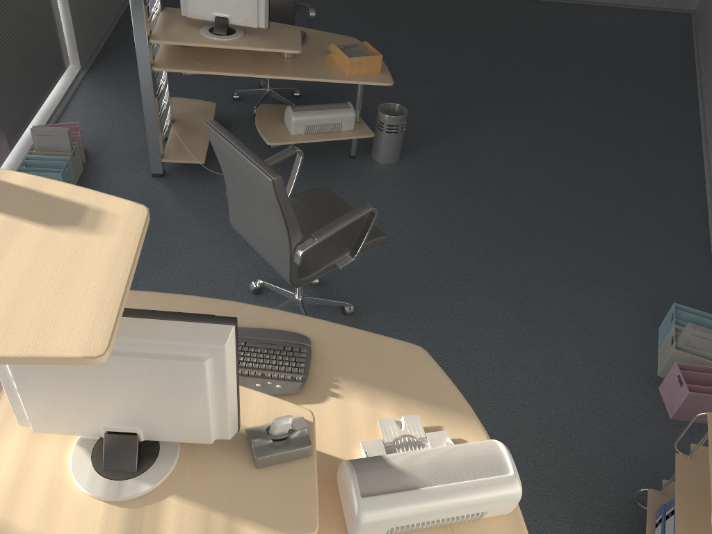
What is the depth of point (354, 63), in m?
3.757
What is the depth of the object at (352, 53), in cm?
375.1
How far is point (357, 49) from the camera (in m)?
3.757
